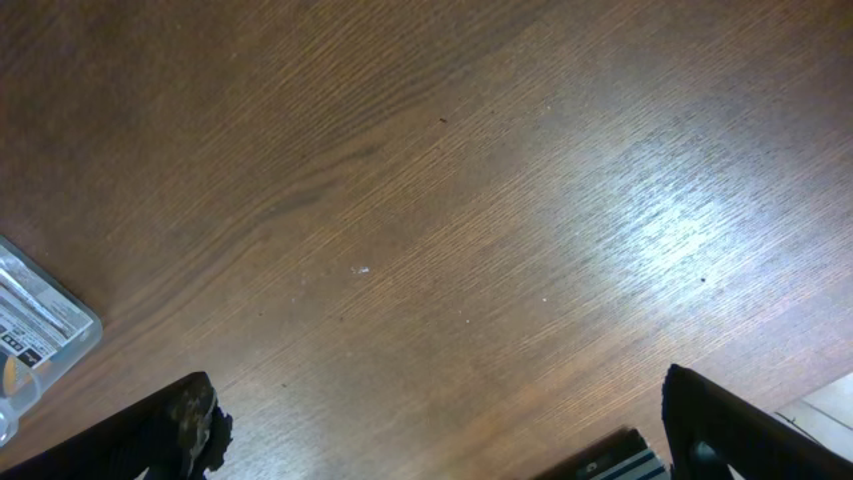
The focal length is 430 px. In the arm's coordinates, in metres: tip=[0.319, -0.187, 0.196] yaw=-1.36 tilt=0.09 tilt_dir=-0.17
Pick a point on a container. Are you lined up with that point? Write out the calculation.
Container: at (39, 327)
Spot straight below the gripper: (413, 187)
Offset right in the image ~ -0.240 m
Offset up in the image ~ -0.081 m
Image right, in the arm's axes = (cos(yaw), sin(yaw)) = (cos(-1.36), sin(-1.36)) = (0.209, -0.978)
Image up, in the arm's axes = (-sin(yaw), cos(yaw)) = (0.978, 0.209)
Move = offset right * image right + offset up * image up = -0.240 * (0.209, -0.978) + (-0.081) * (0.978, 0.209) = (-0.129, 0.218) m
New position = tip + move = (0.319, -0.187) + (-0.129, 0.218) = (0.190, 0.031) m
Distance to move = sqrt((-0.129)**2 + 0.218**2) = 0.253 m
Lined up (within 0.02 m)? 0.253 >= 0.02, so no
